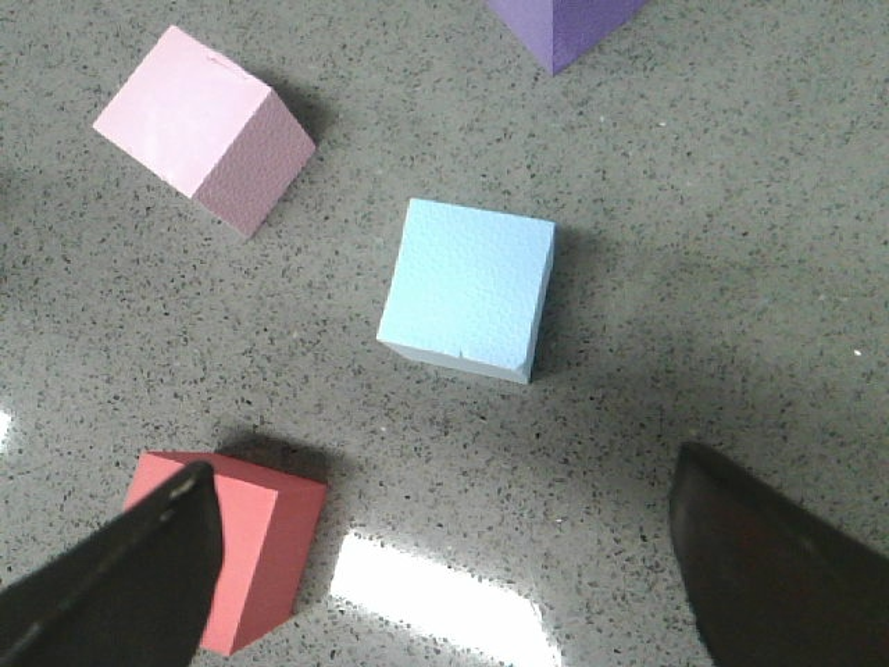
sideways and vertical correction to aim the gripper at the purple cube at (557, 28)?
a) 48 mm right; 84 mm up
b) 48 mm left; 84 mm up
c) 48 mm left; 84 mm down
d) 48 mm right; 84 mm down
a

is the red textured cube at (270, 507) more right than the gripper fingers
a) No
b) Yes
a

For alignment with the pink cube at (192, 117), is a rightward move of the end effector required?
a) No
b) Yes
a

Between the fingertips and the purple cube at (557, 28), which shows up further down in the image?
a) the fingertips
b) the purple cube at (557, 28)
a

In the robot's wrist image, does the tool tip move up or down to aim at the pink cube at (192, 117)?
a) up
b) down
a

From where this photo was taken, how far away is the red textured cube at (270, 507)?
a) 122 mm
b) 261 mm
b

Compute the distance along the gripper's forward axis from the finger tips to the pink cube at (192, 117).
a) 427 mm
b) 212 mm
b

